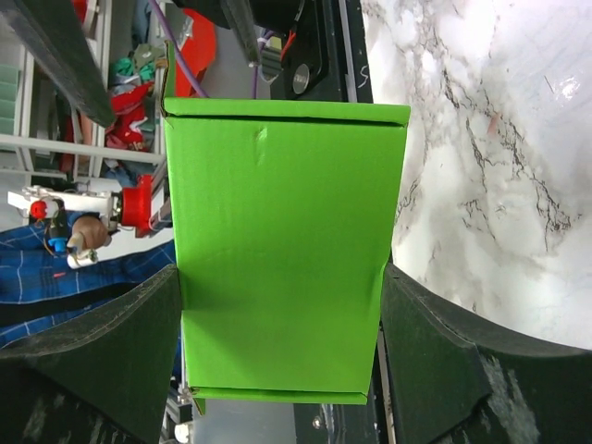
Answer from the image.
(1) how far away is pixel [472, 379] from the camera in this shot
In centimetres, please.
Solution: 6.5 centimetres
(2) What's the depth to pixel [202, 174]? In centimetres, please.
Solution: 12.4 centimetres
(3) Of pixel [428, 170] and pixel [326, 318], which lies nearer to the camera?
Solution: pixel [326, 318]
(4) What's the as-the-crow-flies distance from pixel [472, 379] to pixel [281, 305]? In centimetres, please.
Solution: 8.7 centimetres
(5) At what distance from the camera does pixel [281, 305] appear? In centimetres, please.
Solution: 14.4 centimetres
